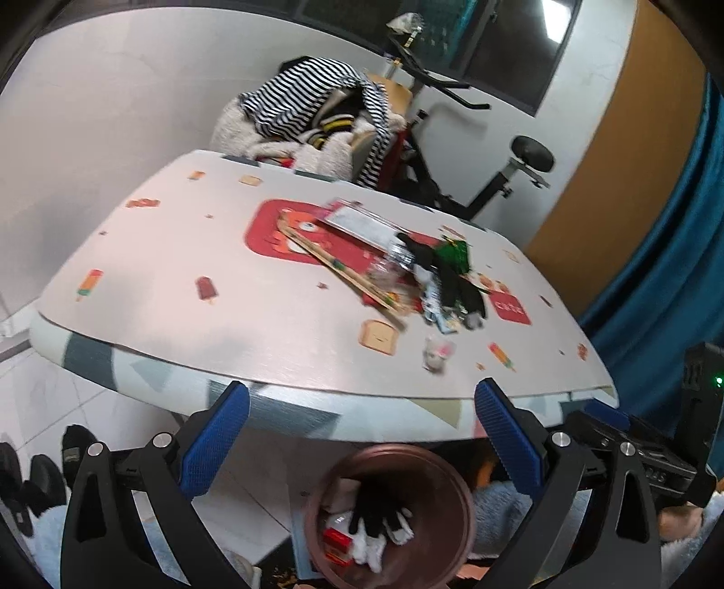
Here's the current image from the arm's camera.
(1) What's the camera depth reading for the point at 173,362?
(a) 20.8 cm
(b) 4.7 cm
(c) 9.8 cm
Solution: (a) 20.8 cm
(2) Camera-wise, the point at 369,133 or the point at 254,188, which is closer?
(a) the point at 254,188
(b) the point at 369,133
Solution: (a) the point at 254,188
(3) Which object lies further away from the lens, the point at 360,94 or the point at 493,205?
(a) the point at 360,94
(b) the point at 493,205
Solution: (b) the point at 493,205
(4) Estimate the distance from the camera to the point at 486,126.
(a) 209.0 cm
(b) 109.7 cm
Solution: (b) 109.7 cm
